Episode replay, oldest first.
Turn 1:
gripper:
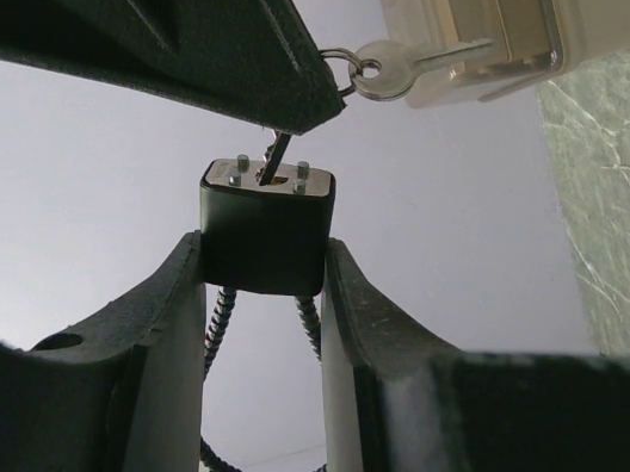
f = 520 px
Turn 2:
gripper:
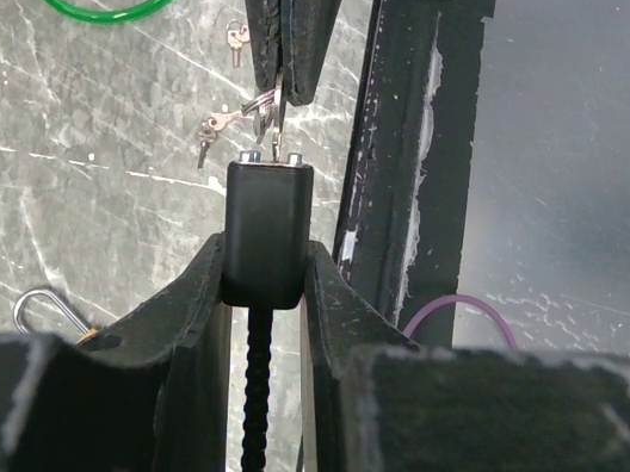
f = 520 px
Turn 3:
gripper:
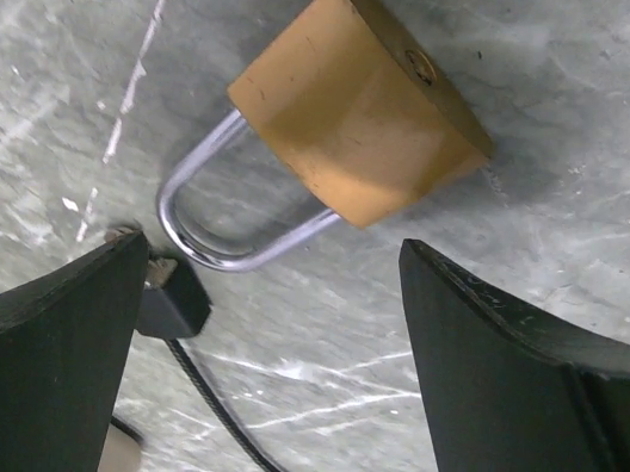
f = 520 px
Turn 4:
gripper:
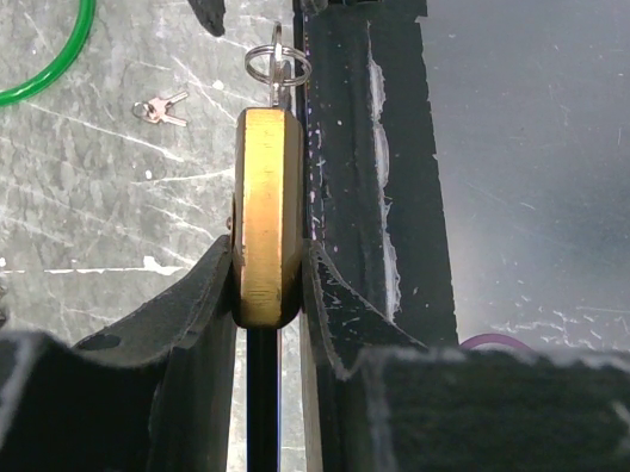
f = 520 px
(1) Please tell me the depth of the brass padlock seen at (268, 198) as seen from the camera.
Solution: 4.1 inches
